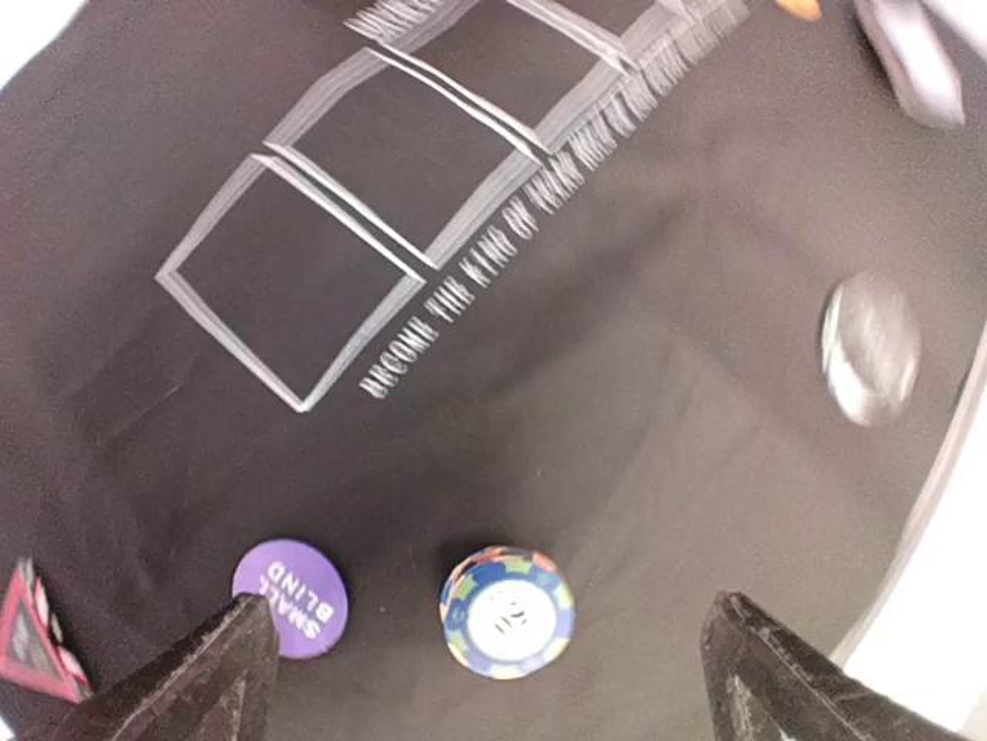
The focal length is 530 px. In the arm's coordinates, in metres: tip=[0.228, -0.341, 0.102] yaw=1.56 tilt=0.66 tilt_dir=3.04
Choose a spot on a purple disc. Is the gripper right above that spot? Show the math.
Purple disc: pixel (289, 571)
Where the gripper would land: (476, 573)
Error right in the picture ≈ -0.070 m
Error up in the picture ≈ -0.008 m
Picture right, in the arm's axes = (cos(yaw), sin(yaw)) = (cos(1.56), sin(1.56)) = (0.011, 1.000)
Picture up, in the arm's axes = (-sin(yaw), cos(yaw)) = (-1.000, 0.011)
Move = error right × picture right + error up × picture up = -0.070 × (0.011, 1.000) + (-0.008) × (-1.000, 0.011) = (0.007, -0.070) m
Goal = tip + move = (0.228, -0.341) + (0.007, -0.070) = (0.235, -0.411) m
Length of the move = √(0.007² + (-0.070)²) = 0.070 m
Lined up (within 0.02 m)? 0.070 ≥ 0.02, so no
